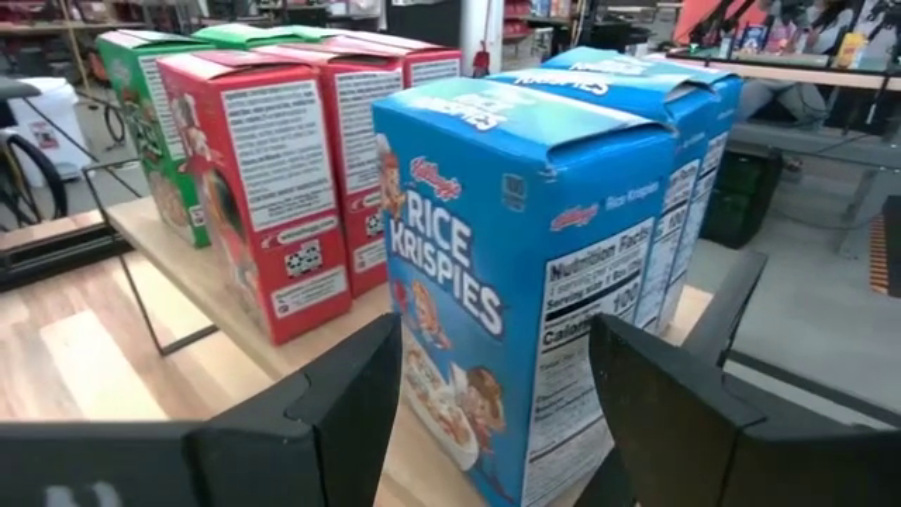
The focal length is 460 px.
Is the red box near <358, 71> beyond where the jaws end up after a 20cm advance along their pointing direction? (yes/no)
no
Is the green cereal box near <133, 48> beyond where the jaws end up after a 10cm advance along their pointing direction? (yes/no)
yes
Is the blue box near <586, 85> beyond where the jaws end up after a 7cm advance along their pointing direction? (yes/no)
no
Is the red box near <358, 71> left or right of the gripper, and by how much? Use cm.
It comes to 5.6cm to the left.
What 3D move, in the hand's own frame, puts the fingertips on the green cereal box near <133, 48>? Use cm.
Go 18.8cm to the left, 7.6cm up and 17.3cm forward.
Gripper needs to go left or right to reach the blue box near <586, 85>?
I'd say right.
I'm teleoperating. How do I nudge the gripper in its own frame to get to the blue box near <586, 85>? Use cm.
The hand-frame displacement from the fingertips to the blue box near <586, 85> is 2.9cm to the right, 5.6cm up and 5.3cm forward.
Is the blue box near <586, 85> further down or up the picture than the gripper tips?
In the picture, the blue box near <586, 85> appears further up.
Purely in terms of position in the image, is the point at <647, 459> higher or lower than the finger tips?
The point at <647, 459> is lower in the image.
